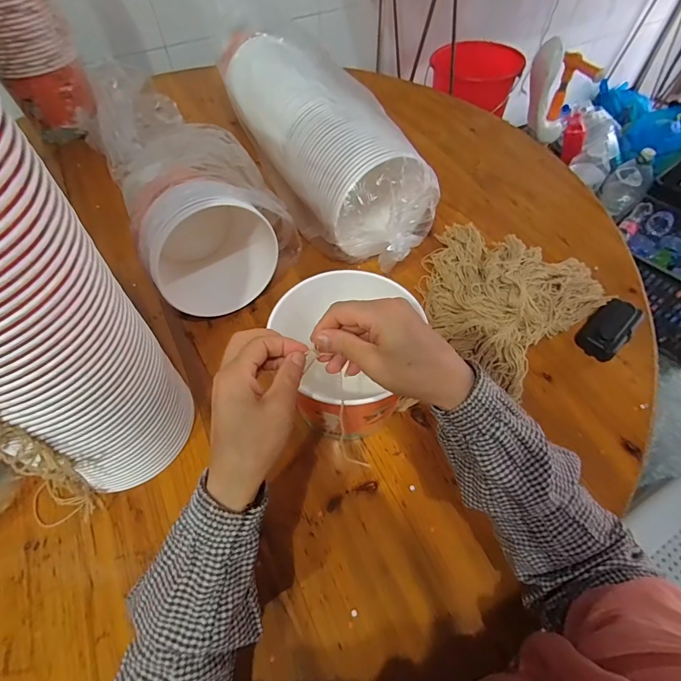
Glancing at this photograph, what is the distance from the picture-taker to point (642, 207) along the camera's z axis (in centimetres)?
138.6

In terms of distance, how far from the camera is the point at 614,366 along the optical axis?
531 millimetres

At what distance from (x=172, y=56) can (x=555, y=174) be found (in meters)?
1.10

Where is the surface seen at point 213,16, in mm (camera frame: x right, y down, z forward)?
(-362, -920, 1119)

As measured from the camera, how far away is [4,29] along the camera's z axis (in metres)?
0.68

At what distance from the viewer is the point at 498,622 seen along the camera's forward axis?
375 millimetres

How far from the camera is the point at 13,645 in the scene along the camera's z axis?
1.178 ft

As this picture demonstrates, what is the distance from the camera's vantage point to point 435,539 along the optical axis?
1.355ft

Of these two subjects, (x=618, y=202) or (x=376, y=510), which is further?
(x=618, y=202)

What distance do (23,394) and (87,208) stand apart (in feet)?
1.94

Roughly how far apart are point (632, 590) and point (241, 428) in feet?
0.96

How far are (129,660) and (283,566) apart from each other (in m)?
0.16

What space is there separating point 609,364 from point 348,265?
1.299ft

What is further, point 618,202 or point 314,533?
point 618,202

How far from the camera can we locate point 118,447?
15.12 inches

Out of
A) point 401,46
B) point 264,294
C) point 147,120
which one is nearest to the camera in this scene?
point 264,294

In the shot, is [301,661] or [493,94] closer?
[301,661]

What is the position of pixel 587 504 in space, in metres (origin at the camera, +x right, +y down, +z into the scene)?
(0.204, 0.136, 0.327)

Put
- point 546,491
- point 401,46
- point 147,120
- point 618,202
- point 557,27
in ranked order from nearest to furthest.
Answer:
point 546,491 → point 147,120 → point 401,46 → point 618,202 → point 557,27

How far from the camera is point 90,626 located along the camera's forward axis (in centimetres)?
36.9

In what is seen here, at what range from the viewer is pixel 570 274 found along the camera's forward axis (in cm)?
58.6

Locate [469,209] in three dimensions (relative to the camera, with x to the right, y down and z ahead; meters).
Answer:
(0.228, -0.233, 0.700)

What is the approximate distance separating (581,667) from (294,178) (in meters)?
0.64
